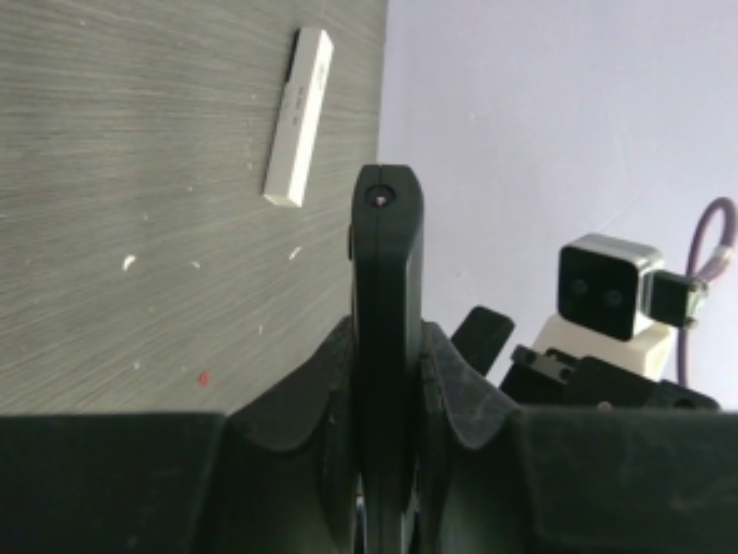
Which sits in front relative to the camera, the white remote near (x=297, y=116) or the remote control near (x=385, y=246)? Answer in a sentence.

The remote control is in front.

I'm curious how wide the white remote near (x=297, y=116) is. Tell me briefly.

Close to 3.4 cm.

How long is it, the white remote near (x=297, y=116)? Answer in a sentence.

I'd guess 15.8 cm.

